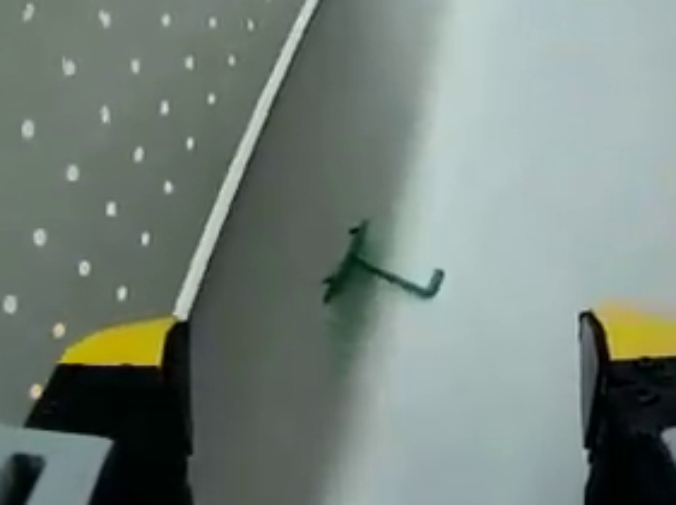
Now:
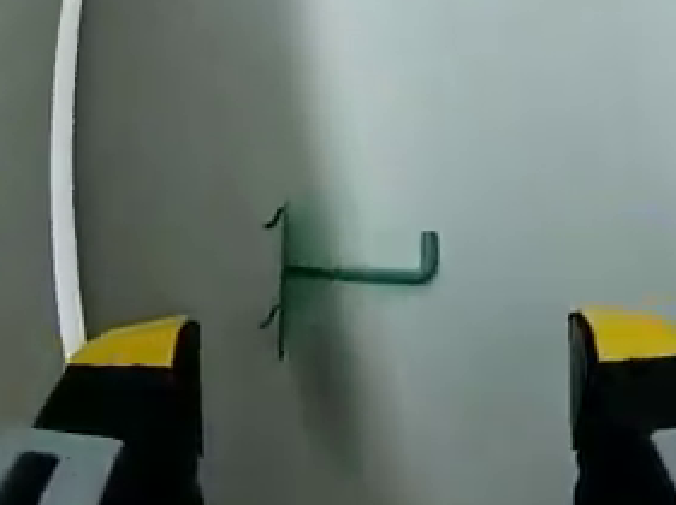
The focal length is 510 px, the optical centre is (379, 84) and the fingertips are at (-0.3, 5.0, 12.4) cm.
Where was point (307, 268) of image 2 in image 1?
[365, 262]
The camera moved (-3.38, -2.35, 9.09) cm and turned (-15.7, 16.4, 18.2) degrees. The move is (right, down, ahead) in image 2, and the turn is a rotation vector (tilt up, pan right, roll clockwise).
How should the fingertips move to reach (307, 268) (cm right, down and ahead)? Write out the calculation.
Same point in image 1: (365, 262)
Lens distortion: small
With the camera's turn undone = (365, 262) rotated by (15.7, -16.4, -18.2) degrees = (255, 139)
Shift in y = 139 - 268 = -129 px
Pixels from centre = 139 - 84 = 55 px
Depth = (focal length * move down - pixels from centre * move ahead) / shift = (510 * (-2.35) - 55 * 9.09) / (-129) = (-1198.5 - 499.95) / (-129) = -1698.45 / (-129) = 13.2 cm
Right of the camera ~ -2.0 cm
Down from the camera ~ 5.0 cm
Offset = (right, down, depth) - fingertips = (-2.0, 5.0, 13.2) - (-0.3, 5.0, 12.4) = (-1.7, 0.0, 0.8) cm
If I closed now, would that point be between the fingertips? maybe
